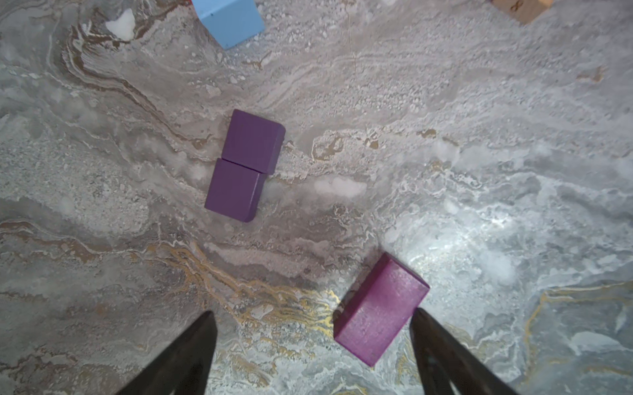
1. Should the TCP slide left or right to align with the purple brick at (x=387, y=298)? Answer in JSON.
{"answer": "right"}
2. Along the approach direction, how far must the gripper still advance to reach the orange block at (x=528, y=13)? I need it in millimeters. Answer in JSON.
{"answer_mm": 92}
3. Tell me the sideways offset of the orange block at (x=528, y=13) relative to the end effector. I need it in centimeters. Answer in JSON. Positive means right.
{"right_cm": 12.1}
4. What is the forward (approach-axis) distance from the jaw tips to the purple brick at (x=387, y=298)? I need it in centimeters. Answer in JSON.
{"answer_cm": 2.9}
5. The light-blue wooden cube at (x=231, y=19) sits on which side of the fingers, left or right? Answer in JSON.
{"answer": "left"}
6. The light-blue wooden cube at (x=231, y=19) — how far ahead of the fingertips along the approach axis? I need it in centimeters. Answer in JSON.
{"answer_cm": 9.1}
